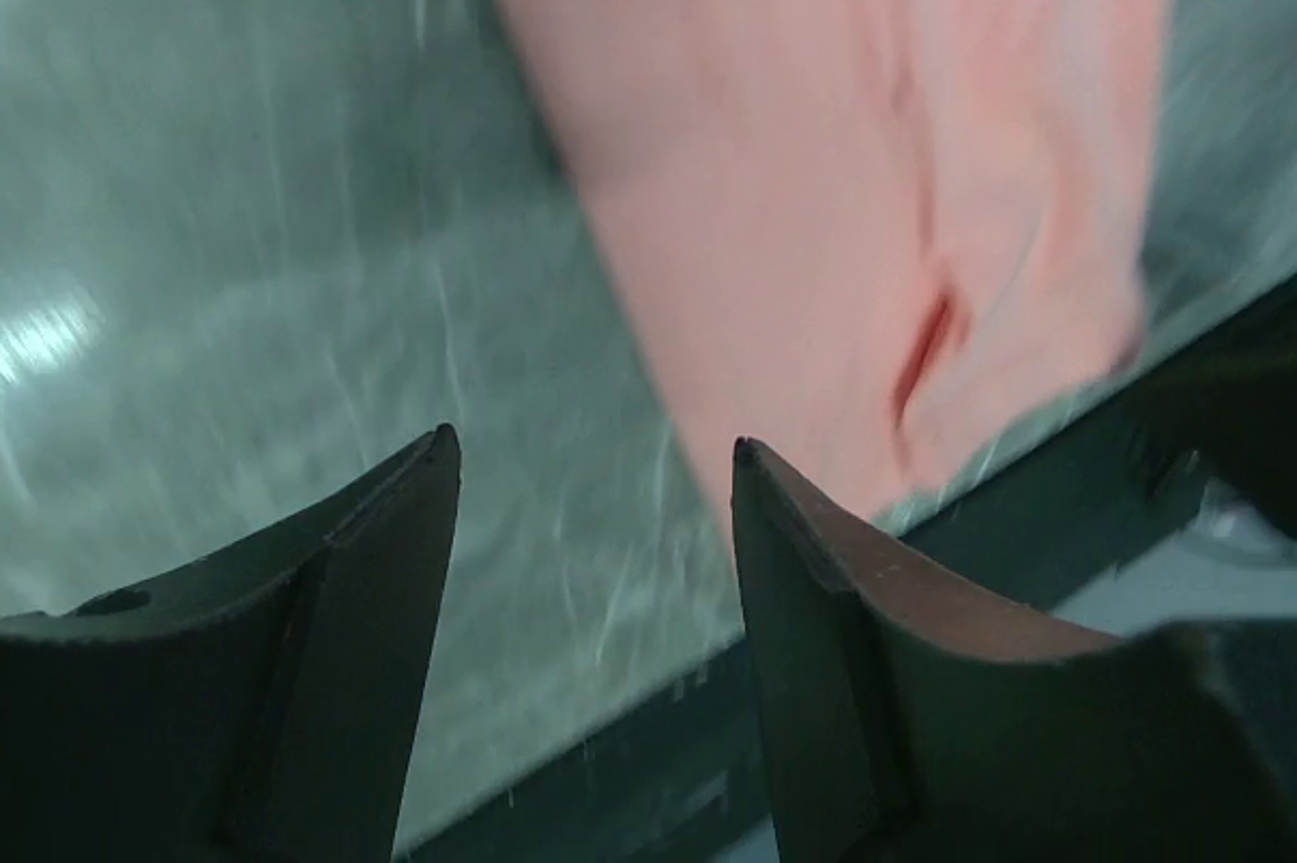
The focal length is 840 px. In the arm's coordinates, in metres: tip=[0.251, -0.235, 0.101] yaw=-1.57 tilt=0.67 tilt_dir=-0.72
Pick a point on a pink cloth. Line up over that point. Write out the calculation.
Pink cloth: pixel (840, 67)
Going straight down, the gripper lands at: (450, 302)
Offset right in the picture ≈ 0.121 m
Offset up in the picture ≈ 0.057 m
Picture right, in the arm's axes = (cos(yaw), sin(yaw)) = (cos(-1.57), sin(-1.57)) = (0.001, -1.000)
Picture up, in the arm's axes = (-sin(yaw), cos(yaw)) = (1.000, 0.001)
Move = offset right × picture right + offset up × picture up = 0.121 × (0.001, -1.000) + 0.057 × (1.000, 0.001) = (0.057, -0.121) m
New position = tip + move = (0.251, -0.235) + (0.057, -0.121) = (0.308, -0.356) m
Distance to move = √(0.057² + (-0.121)²) = 0.134 m
Already lined up (within 0.02 m)? 0.134 ≥ 0.02, so no
